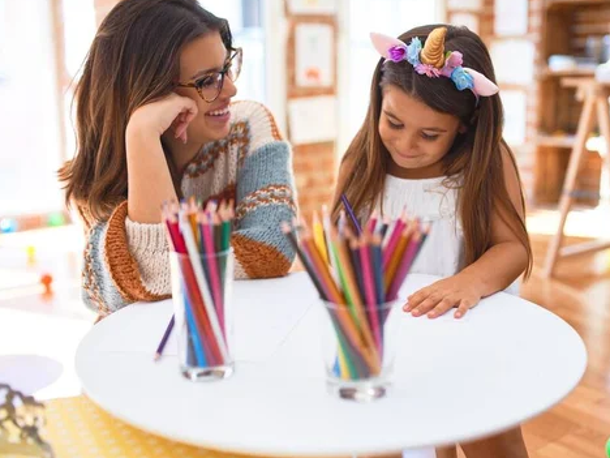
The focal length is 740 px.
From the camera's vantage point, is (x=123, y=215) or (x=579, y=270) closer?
(x=123, y=215)

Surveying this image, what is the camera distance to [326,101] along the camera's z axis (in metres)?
4.21

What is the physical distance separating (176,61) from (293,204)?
31 cm

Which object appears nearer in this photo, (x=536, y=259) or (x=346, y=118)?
(x=536, y=259)

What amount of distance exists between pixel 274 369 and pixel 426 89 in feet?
2.13

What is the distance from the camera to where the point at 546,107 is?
15.7 ft

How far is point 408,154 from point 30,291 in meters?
2.02

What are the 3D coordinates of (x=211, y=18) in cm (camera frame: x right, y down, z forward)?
(-17, -38, 134)

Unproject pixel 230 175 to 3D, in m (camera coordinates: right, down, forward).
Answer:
(-0.14, -0.10, 1.39)

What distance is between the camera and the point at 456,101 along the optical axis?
4.20 ft

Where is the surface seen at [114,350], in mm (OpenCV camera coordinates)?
(-223, 142, 868)

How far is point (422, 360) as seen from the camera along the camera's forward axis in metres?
0.82

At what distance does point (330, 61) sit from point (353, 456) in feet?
12.3

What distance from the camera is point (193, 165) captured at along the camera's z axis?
1407 millimetres

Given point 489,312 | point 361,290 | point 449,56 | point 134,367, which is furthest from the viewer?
point 449,56

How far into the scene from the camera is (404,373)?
2.58 feet

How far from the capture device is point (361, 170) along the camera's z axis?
1.42 meters

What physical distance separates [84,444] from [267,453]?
1.13 feet

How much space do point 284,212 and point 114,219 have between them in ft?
0.92

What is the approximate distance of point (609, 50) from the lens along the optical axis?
14.4 ft

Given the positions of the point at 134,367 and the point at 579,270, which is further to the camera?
the point at 579,270

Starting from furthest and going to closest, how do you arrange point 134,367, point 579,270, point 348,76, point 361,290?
1. point 348,76
2. point 579,270
3. point 134,367
4. point 361,290

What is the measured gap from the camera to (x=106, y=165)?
1278 mm
